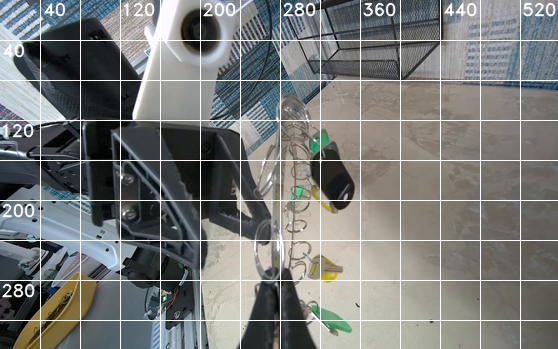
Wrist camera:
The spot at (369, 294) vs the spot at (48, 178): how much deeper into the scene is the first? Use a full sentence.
The depth of the spot at (369, 294) minus the depth of the spot at (48, 178) comes out to 8.3 centimeters.
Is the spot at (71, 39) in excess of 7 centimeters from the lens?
yes
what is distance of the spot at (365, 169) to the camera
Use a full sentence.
The estimated depth of the spot at (365, 169) from the camera is 41.3 centimeters.
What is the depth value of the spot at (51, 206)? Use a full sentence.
Looking through the camera, the spot at (51, 206) is about 33.2 centimeters away.
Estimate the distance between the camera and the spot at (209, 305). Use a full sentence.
Seen from the camera, the spot at (209, 305) lies at a depth of 40.8 centimeters.
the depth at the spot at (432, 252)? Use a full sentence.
Relative to the camera, the spot at (432, 252) sits at a depth of 27.0 centimeters.
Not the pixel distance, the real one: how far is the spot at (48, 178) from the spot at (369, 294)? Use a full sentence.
Measured in 3D, the distance from the spot at (48, 178) to the spot at (369, 294) is 40.1 centimeters.
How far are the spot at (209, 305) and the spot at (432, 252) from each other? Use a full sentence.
As the crow flies, the spot at (209, 305) to the spot at (432, 252) is 41.0 centimeters.
